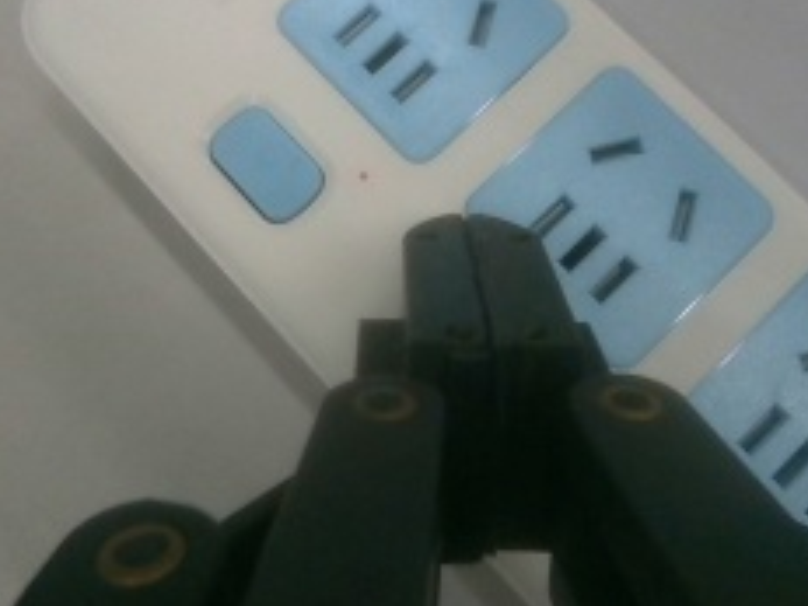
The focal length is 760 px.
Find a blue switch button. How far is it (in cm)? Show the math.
Position in the image: (267, 166)
Opposite edges: (226, 123), (308, 205)
Size in pixels = √((308 − 226)² + (205 − 123)²) = 116 px
Physical size ≈ 1.8 cm
Depth = focal length × physical size ÷ size in pixels = 760 × 1.8 ÷ 116 = 11.8 cm
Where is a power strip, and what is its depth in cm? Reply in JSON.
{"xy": [334, 57], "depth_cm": 11.8}
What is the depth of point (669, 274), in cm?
11.1
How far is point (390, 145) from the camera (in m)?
0.115
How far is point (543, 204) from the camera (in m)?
0.113
